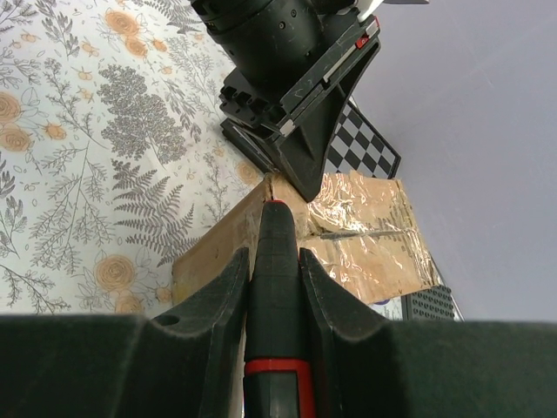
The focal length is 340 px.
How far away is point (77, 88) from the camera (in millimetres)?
416

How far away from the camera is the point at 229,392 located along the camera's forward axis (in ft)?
0.273

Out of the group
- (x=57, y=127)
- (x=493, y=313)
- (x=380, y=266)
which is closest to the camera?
(x=380, y=266)

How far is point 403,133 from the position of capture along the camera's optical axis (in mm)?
744

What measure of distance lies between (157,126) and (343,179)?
28.7 centimetres

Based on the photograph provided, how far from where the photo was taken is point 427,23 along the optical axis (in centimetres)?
66.1

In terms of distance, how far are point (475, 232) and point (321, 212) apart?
21.24 inches

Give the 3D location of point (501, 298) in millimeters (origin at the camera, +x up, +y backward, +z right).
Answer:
(-168, -667, 439)

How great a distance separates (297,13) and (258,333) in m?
0.165

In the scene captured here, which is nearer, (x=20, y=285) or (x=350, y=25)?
(x=350, y=25)

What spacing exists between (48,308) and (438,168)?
0.694m

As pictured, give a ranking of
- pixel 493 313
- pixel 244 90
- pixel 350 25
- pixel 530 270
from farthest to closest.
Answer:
pixel 493 313 → pixel 530 270 → pixel 244 90 → pixel 350 25

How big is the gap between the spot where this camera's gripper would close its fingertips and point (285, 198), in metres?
0.108

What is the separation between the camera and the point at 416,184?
2.448ft

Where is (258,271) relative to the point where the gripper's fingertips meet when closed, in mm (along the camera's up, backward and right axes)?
(-2, 28, -6)

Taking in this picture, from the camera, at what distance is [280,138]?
0.684ft

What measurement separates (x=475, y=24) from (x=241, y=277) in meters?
0.711

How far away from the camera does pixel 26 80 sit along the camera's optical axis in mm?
385

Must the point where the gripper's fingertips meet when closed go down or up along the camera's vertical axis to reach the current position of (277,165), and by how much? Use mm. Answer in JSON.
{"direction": "up", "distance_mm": 53}

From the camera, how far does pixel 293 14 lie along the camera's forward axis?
18.0cm

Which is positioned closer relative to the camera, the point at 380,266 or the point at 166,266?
the point at 380,266

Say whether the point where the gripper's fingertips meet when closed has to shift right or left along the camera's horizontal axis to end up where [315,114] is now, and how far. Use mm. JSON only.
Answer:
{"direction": "right", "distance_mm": 26}

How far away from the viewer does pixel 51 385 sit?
0.097 ft

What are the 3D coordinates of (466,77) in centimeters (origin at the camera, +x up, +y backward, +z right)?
(25.4, -63.2, 35.1)

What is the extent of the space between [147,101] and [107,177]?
0.132 metres

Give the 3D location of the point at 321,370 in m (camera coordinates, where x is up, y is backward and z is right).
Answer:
(-0.034, -0.073, 0.009)

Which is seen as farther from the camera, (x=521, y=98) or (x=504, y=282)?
(x=504, y=282)
